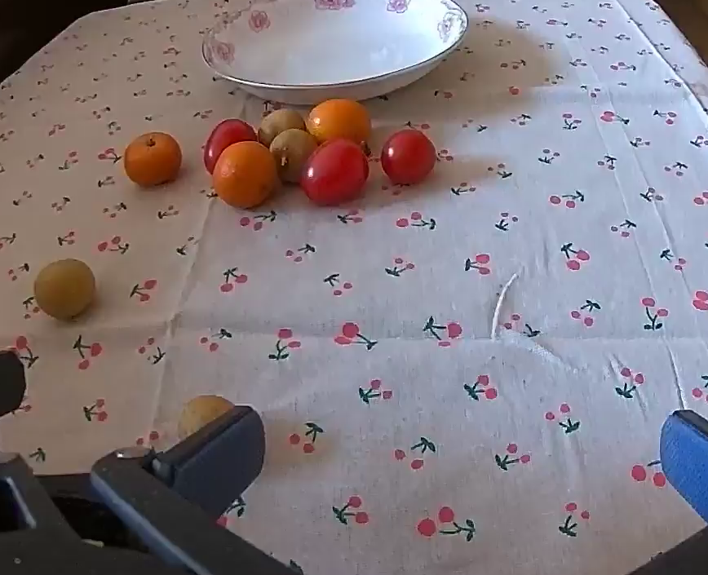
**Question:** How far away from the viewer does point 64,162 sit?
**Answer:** 36.6cm or so.

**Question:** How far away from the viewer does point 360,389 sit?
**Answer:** That's 23.8cm.

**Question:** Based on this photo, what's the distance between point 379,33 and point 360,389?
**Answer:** Estimated: 30.8cm.

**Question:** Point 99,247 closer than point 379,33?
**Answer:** Yes.

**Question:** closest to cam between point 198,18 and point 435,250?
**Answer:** That would be point 435,250.

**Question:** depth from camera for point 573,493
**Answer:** Close to 19.9cm.

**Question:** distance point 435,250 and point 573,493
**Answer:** About 13.2cm.

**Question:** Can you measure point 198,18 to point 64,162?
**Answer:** They're about 23.2cm apart.

